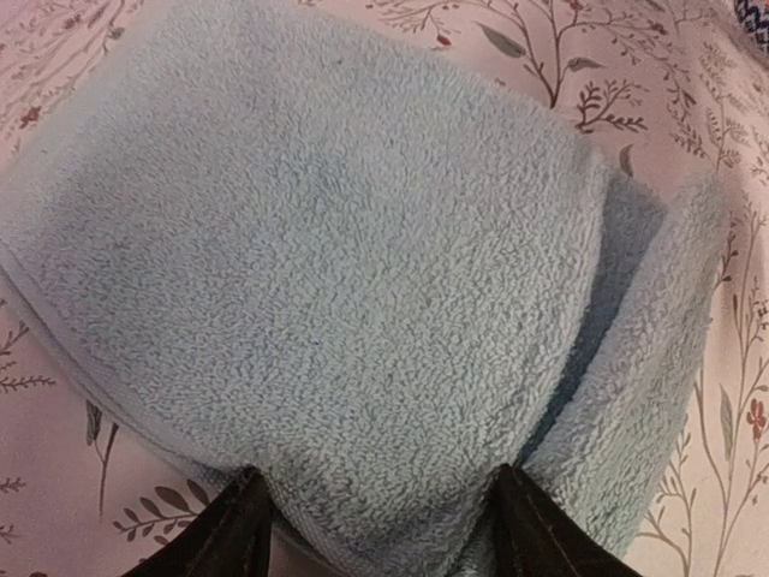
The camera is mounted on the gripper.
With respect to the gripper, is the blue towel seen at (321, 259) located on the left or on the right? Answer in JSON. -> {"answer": "left"}
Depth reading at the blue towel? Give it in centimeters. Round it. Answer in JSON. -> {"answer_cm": 11}
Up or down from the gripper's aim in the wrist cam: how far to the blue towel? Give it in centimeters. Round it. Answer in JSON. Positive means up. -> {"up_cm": 5}
